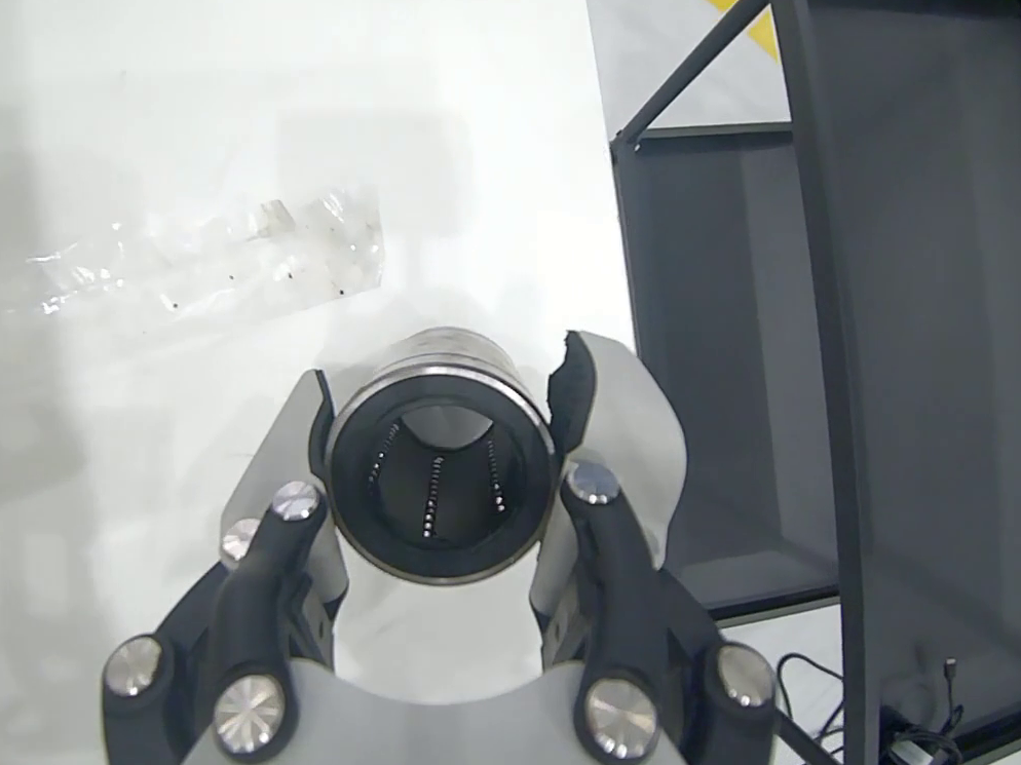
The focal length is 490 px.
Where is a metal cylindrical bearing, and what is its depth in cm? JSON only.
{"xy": [445, 488], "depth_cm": 12.8}
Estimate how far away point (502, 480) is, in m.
0.118
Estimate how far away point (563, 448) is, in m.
0.102
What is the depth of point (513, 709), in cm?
5.9
